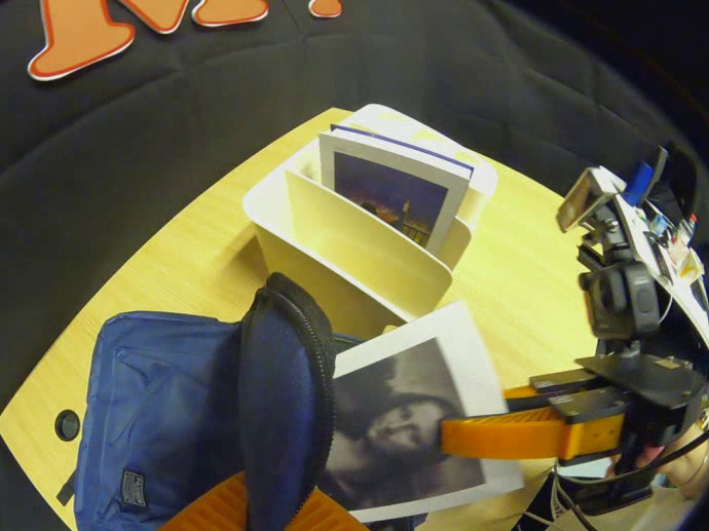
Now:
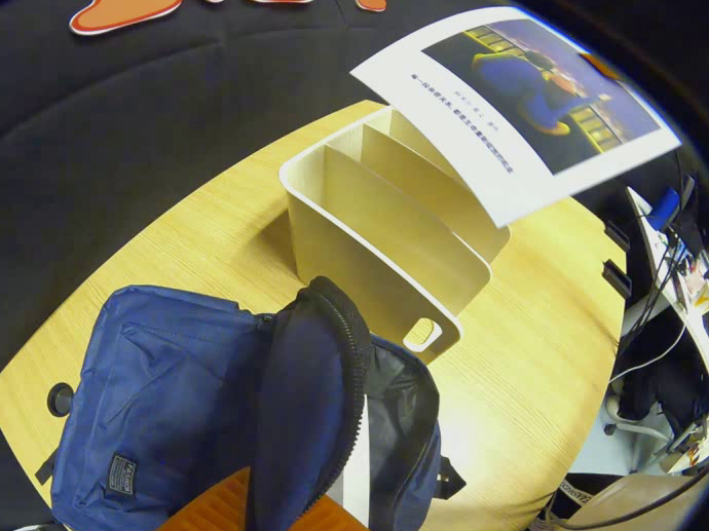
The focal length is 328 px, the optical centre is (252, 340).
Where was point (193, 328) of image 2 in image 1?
[182, 352]
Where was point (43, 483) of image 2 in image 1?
[65, 503]
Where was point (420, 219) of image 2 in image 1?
[380, 233]
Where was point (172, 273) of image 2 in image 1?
[158, 300]
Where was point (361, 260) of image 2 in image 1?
[326, 279]
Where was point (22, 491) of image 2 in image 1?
[39, 512]
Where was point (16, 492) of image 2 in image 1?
[33, 513]
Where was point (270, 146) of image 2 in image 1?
[242, 166]
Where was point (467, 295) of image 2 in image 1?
[431, 301]
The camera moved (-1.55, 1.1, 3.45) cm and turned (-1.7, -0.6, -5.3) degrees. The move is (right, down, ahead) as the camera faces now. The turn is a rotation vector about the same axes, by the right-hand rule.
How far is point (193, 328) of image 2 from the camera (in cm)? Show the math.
In image 1: (182, 352)
Lens distortion: small
Without the rotation = (182, 352) rotated by (1.7, 0.6, 5.3) degrees = (185, 336)
Shift in x = 185 - 193 = -8 px, too small to triangulate
Depth by eye ≈ 31.9 cm
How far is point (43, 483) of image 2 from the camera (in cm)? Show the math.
In image 1: (65, 503)
Lens distortion: too large to triangulate
Depth by eye ≈ 37.7 cm
